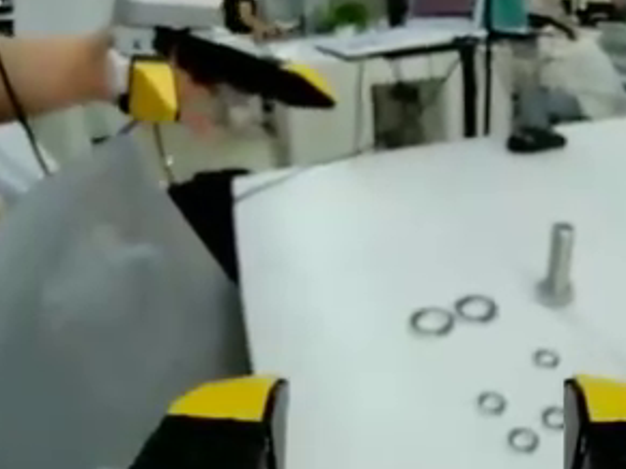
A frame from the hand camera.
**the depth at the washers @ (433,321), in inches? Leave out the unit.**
13.4

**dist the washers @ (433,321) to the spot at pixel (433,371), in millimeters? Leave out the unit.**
55

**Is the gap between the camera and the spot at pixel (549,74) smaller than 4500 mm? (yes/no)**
yes

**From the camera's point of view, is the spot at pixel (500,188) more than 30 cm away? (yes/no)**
yes

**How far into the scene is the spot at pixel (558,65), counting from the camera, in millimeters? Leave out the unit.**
1853

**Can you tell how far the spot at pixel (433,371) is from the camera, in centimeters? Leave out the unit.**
29.3

